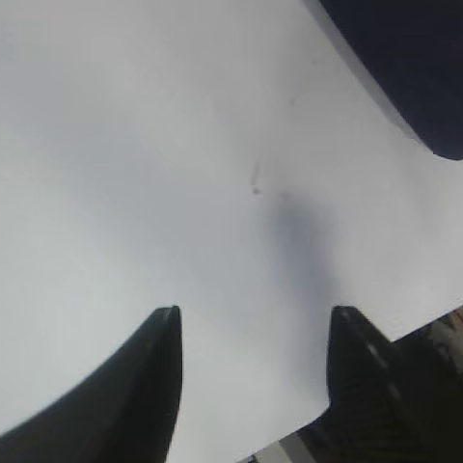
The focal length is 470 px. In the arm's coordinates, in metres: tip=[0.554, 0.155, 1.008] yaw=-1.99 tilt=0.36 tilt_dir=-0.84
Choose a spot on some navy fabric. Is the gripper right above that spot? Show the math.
Navy fabric: at (456, 79)
Spot straight below the gripper: (203, 245)
Error right in the image ≈ 0.149 m
Error up in the image ≈ 0.109 m
Image right, in the arm's axes = (cos(yaw), sin(yaw)) = (cos(-1.99), sin(-1.99)) = (-0.407, -0.913)
Image up, in the arm's axes = (-sin(yaw), cos(yaw)) = (0.913, -0.407)
Move = error right * image right + error up * image up = 0.149 * (-0.407, -0.913) + 0.109 * (0.913, -0.407) = (0.039, -0.180) m
Target = tip + move = (0.554, 0.155) + (0.039, -0.180) = (0.593, -0.025) m
Length of the move = sqrt(0.039^2 + (-0.180)^2) = 0.184 m
Lined up (within 0.02 m)? 0.184 >= 0.02, so no
